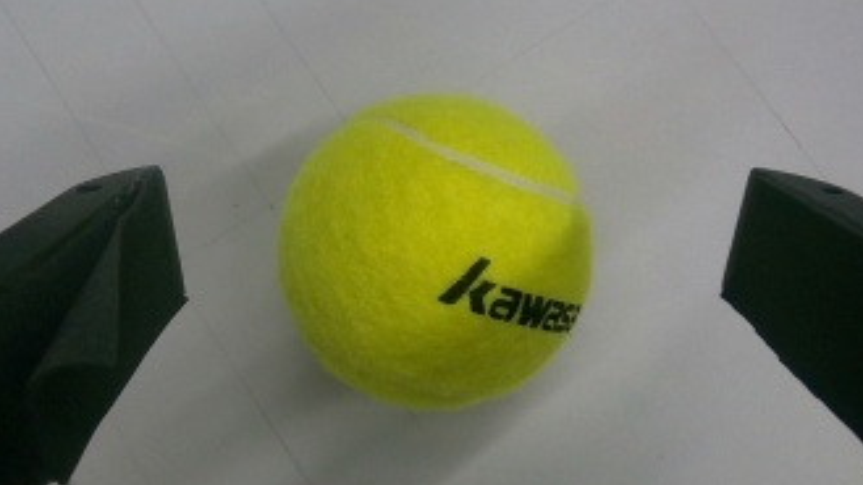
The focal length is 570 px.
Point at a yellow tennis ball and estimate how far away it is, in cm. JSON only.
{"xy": [436, 252], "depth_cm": 9.4}
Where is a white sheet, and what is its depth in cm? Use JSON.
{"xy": [683, 30], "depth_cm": 18.9}
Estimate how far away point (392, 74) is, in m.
0.17
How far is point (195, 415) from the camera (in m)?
0.14
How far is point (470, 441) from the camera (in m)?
0.15
